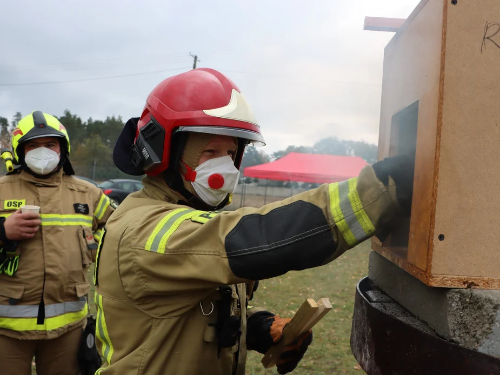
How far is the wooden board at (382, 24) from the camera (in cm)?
174.0
